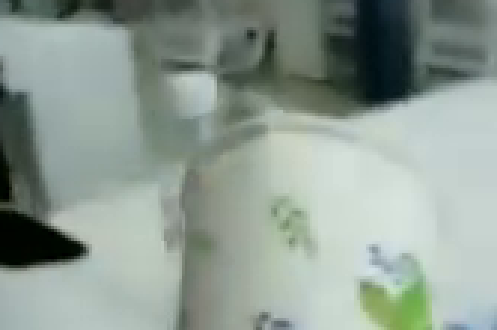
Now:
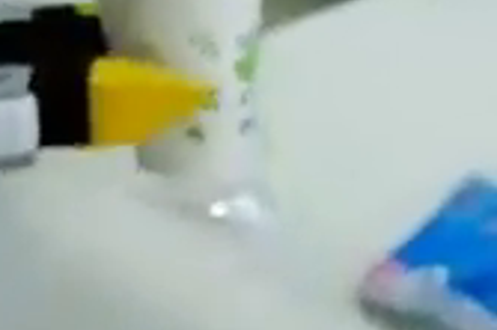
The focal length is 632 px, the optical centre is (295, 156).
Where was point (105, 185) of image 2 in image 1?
[95, 288]
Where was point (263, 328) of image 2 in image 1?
out of view
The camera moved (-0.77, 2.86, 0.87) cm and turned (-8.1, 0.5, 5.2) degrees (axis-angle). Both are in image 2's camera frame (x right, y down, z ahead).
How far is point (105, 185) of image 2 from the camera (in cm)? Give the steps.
In image 1: (95, 288)
Lens distortion: too large to triangulate
Depth by eye ≈ 48.5 cm
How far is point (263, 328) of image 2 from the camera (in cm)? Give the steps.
In image 1: out of view, so can't triangulate
Depth by eye ≈ 32.3 cm
